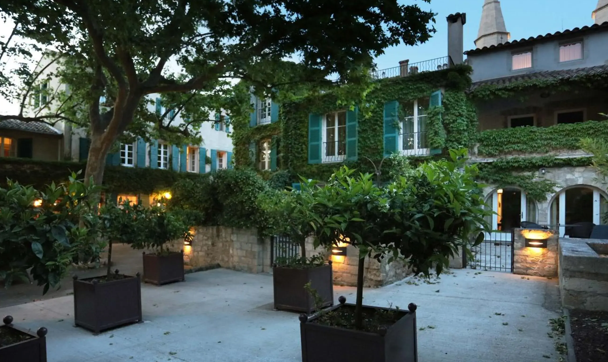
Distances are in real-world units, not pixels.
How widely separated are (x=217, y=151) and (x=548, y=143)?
1746 cm

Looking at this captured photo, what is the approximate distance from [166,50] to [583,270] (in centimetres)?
821

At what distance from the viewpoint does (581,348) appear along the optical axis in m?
4.50

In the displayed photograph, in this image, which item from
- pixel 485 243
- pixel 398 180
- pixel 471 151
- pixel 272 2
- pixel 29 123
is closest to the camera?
pixel 398 180

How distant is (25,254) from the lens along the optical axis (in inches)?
125

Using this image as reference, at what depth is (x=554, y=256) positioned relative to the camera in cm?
894

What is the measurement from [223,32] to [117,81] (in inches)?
142

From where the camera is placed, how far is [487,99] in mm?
15685

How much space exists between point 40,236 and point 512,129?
15277 millimetres

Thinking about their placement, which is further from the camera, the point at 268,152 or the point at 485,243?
the point at 268,152

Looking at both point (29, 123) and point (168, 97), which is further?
point (29, 123)

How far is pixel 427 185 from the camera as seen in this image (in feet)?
10.7

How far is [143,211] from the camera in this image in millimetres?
8032

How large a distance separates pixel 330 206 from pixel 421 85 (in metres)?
13.5

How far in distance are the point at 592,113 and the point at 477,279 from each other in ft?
34.3

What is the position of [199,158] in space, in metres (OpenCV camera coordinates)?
(-6.02, -1.27, 23.13)

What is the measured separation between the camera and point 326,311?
12.2 feet

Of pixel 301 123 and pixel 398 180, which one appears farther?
pixel 301 123

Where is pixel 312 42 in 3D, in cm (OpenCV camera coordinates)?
(13, -233, 685)

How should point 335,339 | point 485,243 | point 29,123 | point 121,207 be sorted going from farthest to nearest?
point 29,123 > point 485,243 > point 121,207 > point 335,339

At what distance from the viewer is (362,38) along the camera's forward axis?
657cm

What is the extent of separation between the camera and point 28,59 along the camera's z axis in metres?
10.9

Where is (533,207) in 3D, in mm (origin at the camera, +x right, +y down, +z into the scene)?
(8087, 932, 14468)
